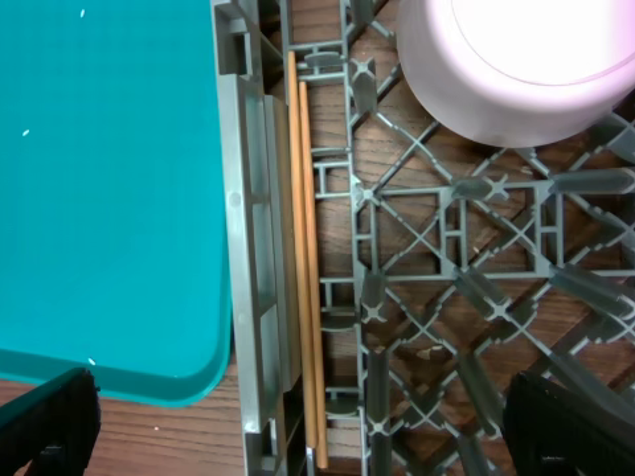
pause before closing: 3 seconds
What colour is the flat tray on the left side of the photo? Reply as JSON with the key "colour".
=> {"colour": "teal"}
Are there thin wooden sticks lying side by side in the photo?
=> Yes, there are.
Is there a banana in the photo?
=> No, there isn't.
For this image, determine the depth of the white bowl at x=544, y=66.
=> around 165 mm
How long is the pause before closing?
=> The pause before closing is 3 seconds.
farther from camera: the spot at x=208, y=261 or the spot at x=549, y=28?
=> the spot at x=208, y=261
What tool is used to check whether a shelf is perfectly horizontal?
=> A spirit level
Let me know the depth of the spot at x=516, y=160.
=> around 254 mm
